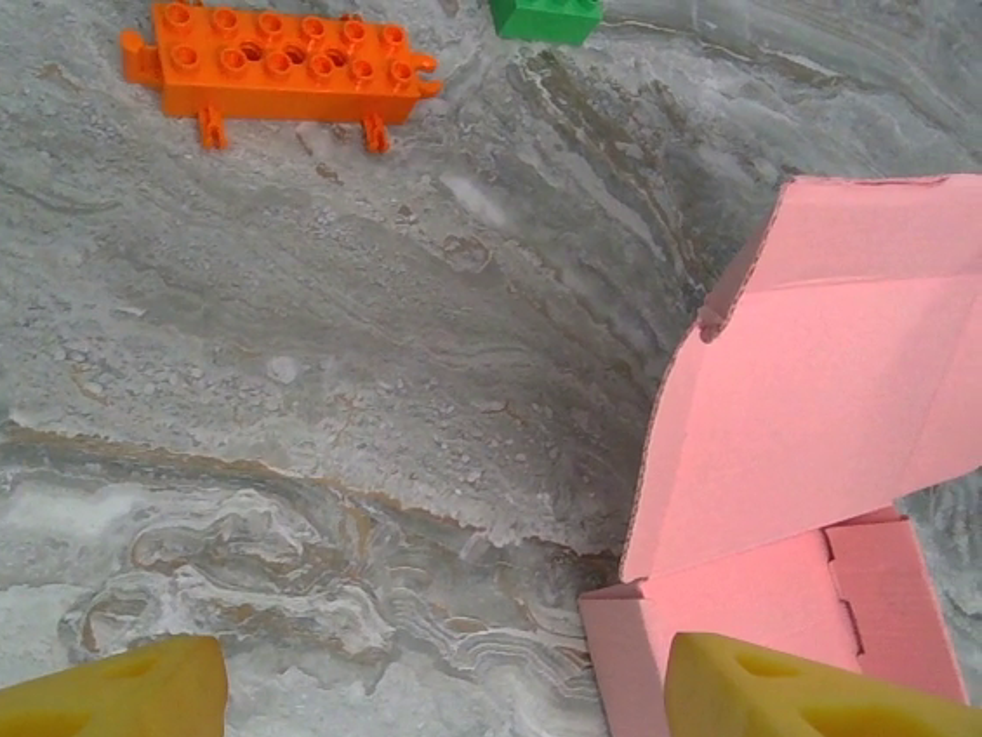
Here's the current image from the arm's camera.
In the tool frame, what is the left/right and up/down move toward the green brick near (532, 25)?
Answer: right: 0.041 metres, then up: 0.101 metres
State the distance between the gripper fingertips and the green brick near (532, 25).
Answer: 0.312 metres
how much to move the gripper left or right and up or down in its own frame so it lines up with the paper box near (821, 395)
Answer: right: 0.133 metres, then down: 0.024 metres
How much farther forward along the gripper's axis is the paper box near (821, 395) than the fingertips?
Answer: 0.151 metres
